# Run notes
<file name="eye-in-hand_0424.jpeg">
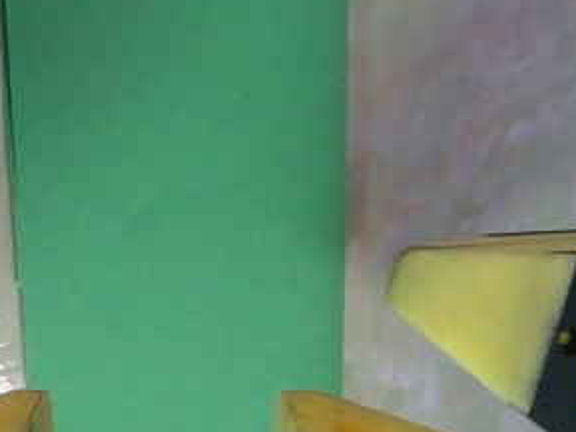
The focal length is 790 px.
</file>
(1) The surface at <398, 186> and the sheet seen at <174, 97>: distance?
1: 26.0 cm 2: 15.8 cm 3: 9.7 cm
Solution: 3
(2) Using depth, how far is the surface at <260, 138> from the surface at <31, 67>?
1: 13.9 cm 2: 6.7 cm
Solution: 2
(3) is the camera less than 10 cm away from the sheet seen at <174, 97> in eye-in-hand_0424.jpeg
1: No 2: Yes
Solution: 1
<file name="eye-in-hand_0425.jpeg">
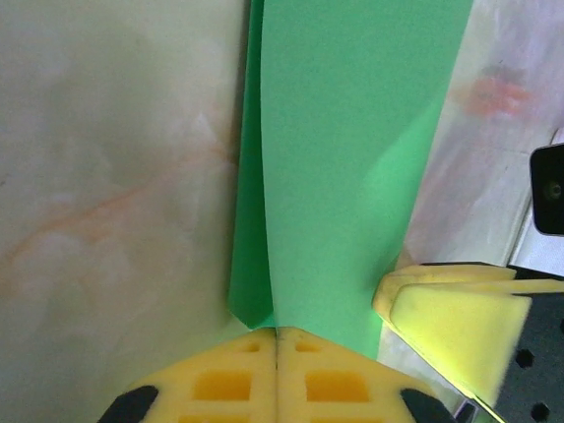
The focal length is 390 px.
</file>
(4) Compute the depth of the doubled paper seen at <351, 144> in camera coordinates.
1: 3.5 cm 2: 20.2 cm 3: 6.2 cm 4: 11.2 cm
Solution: 4
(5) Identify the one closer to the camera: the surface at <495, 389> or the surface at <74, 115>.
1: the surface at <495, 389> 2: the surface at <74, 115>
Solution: 2
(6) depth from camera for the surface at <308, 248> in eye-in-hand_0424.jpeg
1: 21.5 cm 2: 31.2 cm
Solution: 1
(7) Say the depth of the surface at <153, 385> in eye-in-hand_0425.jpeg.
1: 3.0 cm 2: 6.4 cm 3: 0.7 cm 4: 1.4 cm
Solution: 2
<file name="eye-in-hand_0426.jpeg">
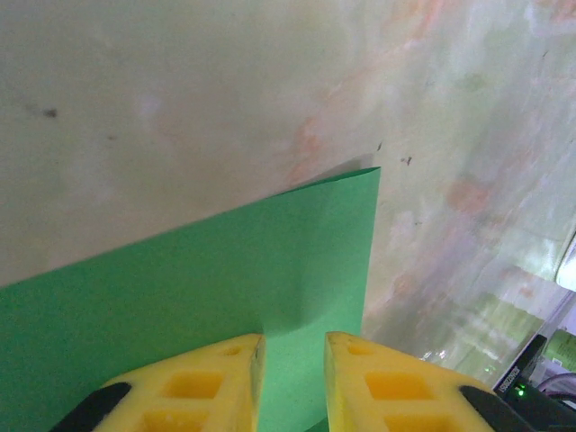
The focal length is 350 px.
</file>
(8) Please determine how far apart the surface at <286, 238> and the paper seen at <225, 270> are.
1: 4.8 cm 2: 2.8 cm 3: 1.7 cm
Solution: 3
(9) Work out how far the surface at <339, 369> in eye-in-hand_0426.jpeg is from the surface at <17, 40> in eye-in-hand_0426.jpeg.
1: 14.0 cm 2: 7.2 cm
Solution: 2
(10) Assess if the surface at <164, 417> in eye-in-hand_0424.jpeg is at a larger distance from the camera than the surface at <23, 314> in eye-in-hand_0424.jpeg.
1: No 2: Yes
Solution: 2
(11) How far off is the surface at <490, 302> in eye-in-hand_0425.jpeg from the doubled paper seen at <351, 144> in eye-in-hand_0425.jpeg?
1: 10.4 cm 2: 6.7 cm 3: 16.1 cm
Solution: 2
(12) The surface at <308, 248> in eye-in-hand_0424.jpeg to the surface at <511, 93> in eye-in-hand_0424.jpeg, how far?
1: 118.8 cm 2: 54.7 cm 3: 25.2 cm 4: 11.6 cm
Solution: 4
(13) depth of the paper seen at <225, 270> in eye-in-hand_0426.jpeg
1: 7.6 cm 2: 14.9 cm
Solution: 1
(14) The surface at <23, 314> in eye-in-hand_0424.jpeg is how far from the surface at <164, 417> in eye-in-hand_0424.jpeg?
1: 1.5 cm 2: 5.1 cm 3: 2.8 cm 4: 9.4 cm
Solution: 2
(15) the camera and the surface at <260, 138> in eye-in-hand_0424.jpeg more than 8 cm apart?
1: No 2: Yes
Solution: 2
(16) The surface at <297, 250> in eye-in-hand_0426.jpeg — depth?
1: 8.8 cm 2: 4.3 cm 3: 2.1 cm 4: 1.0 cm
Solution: 1
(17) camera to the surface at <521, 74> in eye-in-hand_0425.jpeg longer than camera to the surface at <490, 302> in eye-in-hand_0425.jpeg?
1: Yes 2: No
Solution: 1
